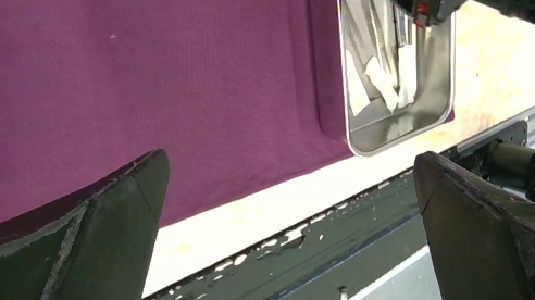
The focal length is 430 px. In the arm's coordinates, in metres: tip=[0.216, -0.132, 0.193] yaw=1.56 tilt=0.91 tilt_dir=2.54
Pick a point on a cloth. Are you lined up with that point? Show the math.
Cloth: pixel (123, 15)
Spot straight below the gripper: (142, 104)
Offset right in the image ~ -0.010 m
Offset up in the image ~ 0.061 m
Image right, in the arm's axes = (cos(yaw), sin(yaw)) = (cos(1.56), sin(1.56)) = (0.011, 1.000)
Image up, in the arm's axes = (-sin(yaw), cos(yaw)) = (-1.000, 0.011)
Move = offset right * image right + offset up * image up = -0.010 * (0.011, 1.000) + 0.061 * (-1.000, 0.011) = (-0.061, -0.009) m
Target = tip + move = (0.216, -0.132) + (-0.061, -0.009) = (0.155, -0.141) m
Distance to move = sqrt((-0.061)**2 + (-0.009)**2) = 0.062 m
Lined up (within 0.02 m)? 0.062 >= 0.02, so no
